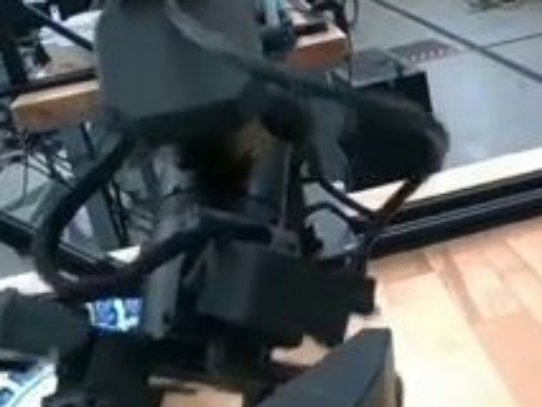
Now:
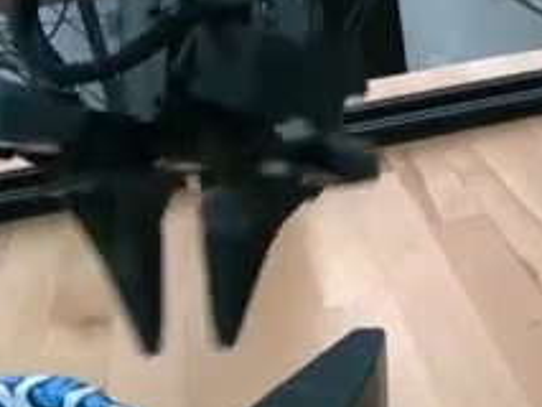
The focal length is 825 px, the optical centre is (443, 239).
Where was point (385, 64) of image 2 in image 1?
[420, 167]
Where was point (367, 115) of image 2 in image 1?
[410, 215]
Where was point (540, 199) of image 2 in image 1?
out of view
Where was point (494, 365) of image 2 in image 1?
out of view
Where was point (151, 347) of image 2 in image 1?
out of view
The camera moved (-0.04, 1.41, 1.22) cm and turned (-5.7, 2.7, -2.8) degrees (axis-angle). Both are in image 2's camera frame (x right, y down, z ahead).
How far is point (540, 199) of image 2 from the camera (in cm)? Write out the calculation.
In image 1: out of view, so can't triangulate
Depth ≈ 68.1 cm
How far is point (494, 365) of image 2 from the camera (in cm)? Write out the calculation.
In image 1: out of view, so can't triangulate
Depth ≈ 50.6 cm
